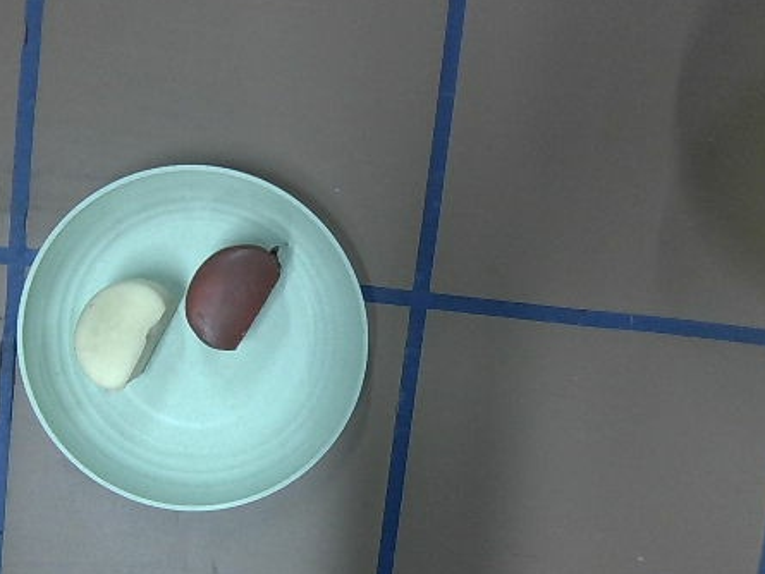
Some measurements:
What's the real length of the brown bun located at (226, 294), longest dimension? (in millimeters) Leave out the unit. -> 60
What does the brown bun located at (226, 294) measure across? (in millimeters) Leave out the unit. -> 40
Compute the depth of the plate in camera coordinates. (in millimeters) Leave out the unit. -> 482
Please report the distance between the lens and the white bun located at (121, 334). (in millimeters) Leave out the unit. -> 437
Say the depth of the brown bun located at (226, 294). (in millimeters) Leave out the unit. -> 436
